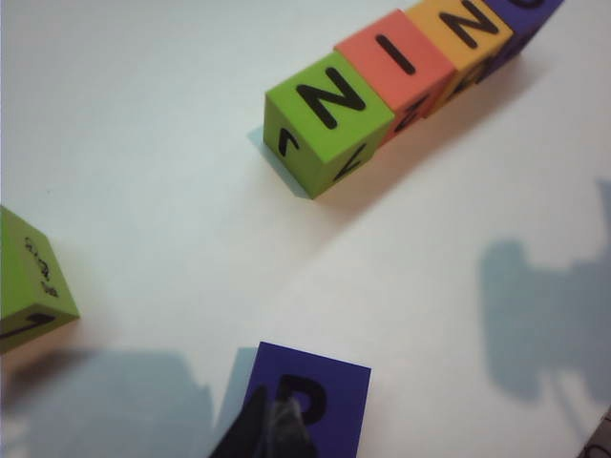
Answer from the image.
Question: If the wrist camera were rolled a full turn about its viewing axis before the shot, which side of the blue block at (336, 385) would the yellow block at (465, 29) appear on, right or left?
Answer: right

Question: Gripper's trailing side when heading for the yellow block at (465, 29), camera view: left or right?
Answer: left

